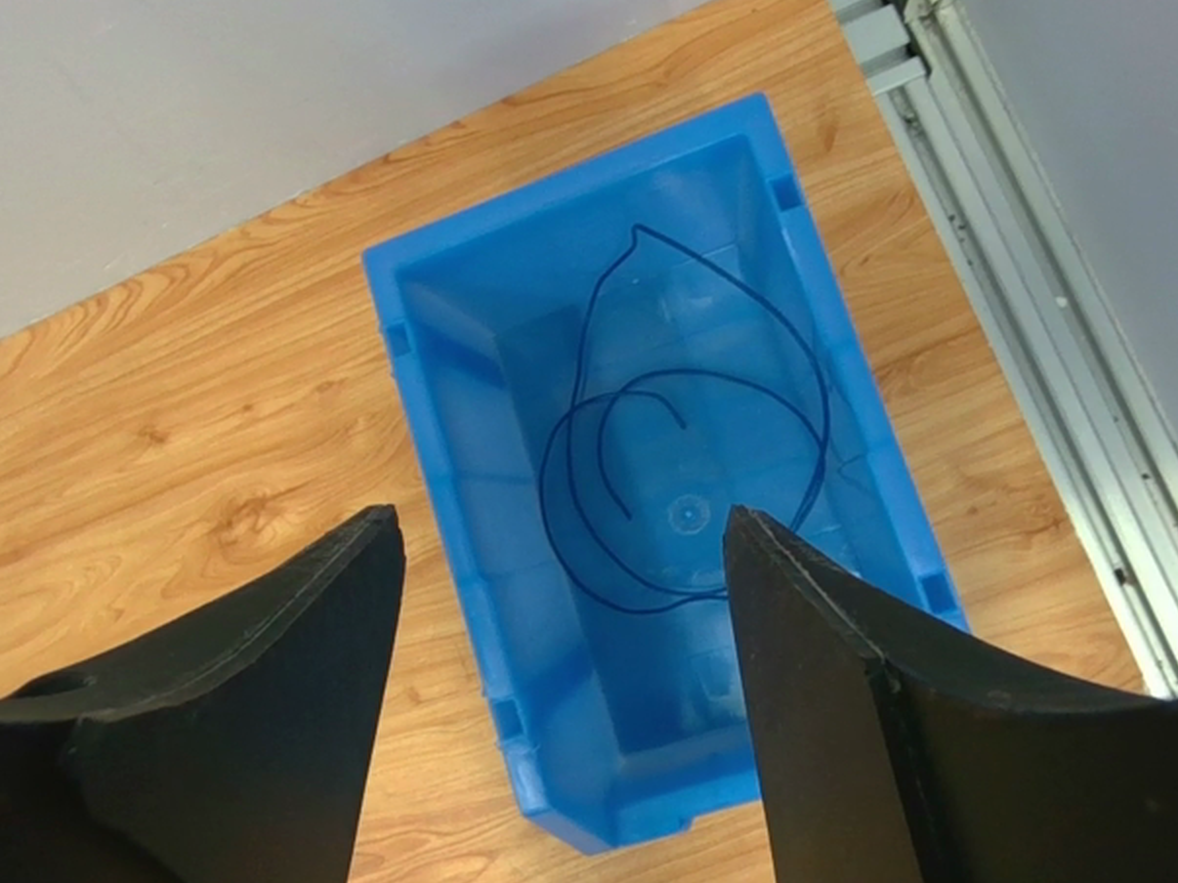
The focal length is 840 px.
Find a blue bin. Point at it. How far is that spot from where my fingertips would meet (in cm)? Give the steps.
Where the fingertips would meet: at (560, 523), depth ≈ 14.9 cm
Blue bin: at (630, 362), depth ≈ 39.4 cm
Forward = object depth - fingertip depth = 39.4 - 14.9 = 24.5 cm
Right of the fingertips ≈ 3.1 cm
Down from the fingertips ≈ -4.6 cm
Distance = √(forward² + right² + down²) = √(24.5² + 3.1² + (-4.6)²) = 25.1 cm
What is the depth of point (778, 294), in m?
0.330
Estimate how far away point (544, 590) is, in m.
0.352
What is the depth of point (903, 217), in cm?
37.8
